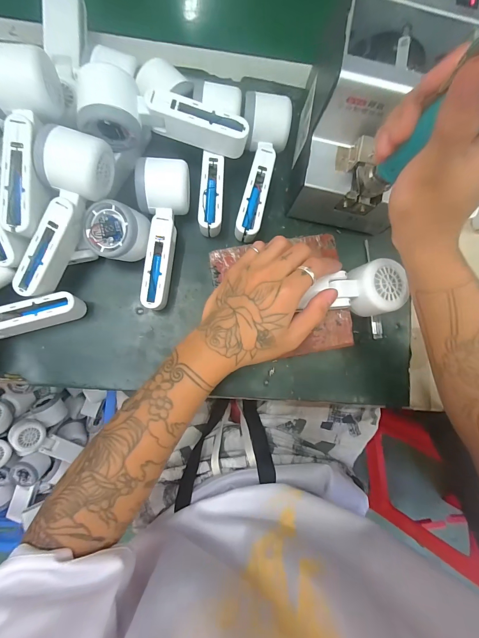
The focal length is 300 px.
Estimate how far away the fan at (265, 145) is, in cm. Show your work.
Opposite edges: (263, 93), (251, 241)
True size ≈ 17.5 cm
Size in the image = sqrt((263 - 251)^2 + (241 - 93)^2) = 148 px
Depth = focal length * true size / size in the image = 300 * 17.5 / 148 = 35.5 cm
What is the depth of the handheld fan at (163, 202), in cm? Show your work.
Opposite edges: (162, 158), (162, 309)
True size ≈ 16.9 cm
Size in the image = 309 - 158 = 151 px
Depth = focal length * true size / size in the image = 300 * 16.9 / 151 = 33.6 cm
